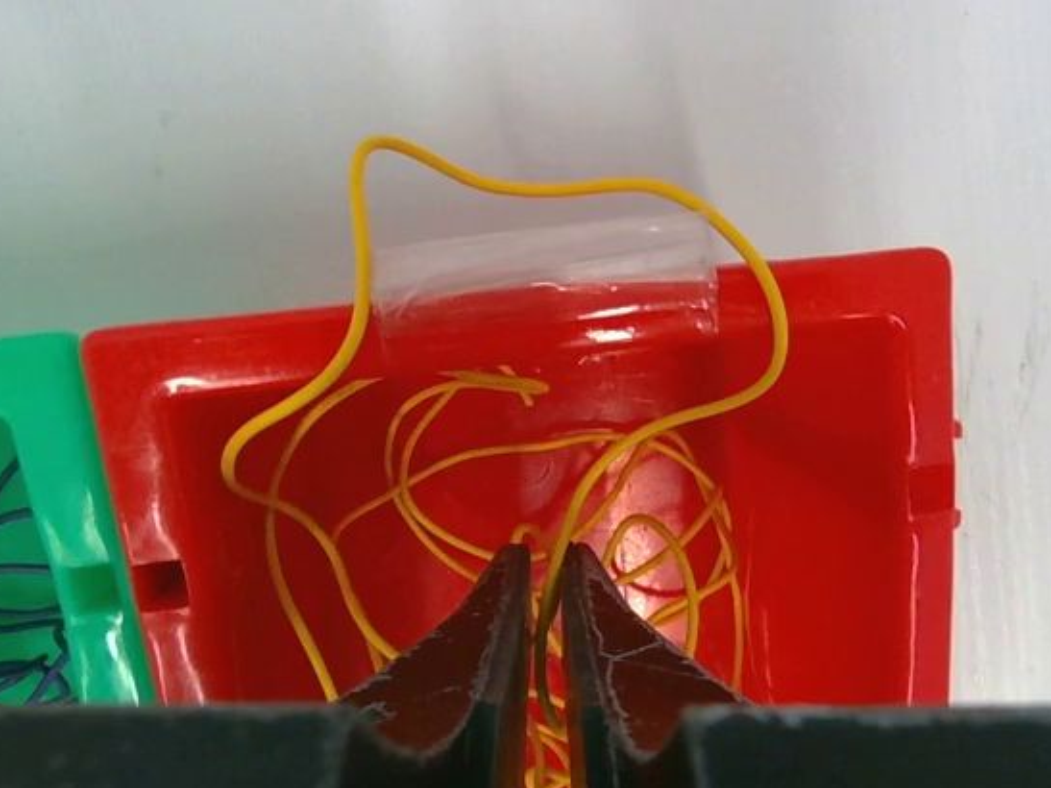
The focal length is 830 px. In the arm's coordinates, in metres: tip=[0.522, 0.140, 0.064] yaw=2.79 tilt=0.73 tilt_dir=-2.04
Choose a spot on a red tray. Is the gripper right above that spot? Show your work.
Red tray: pixel (829, 456)
Spot straight below the gripper: (524, 504)
Error right in the image ≈ 0.050 m
Error up in the image ≈ 0.018 m
Image right, in the arm's axes = (cos(yaw), sin(yaw)) = (cos(2.79), sin(2.79)) = (-0.939, 0.344)
Image up, in the arm's axes = (-sin(yaw), cos(yaw)) = (-0.344, -0.939)
Move = error right × image right + error up × image up = 0.050 × (-0.939, 0.344) + 0.018 × (-0.344, -0.939) = (-0.053, 0.000) m
Target = tip + move = (0.522, 0.140) + (-0.053, 0.000) = (0.469, 0.140) m
Distance to move = √((-0.053)² + 0.000²) = 0.053 m
Lined up (within 0.02 m)? 0.053 ≥ 0.02, so no
